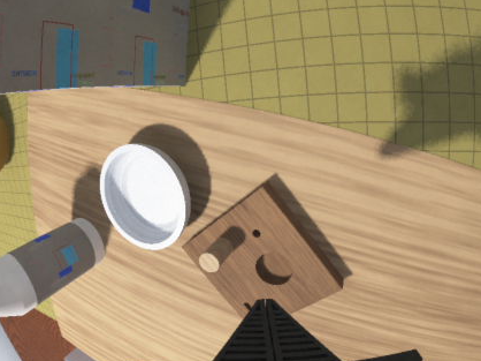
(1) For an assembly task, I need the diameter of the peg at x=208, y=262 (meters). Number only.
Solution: 0.015
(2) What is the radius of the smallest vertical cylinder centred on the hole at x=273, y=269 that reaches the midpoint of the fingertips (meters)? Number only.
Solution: 0.042
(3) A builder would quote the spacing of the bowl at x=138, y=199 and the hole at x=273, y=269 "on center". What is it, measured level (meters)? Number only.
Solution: 0.117
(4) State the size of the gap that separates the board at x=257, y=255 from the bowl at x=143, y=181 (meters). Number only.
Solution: 0.009
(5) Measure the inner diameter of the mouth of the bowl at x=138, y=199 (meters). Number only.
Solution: 0.078
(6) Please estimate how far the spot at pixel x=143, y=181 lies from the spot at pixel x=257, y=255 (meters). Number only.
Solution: 0.114
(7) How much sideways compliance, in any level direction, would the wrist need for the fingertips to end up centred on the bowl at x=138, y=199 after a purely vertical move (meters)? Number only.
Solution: 0.125
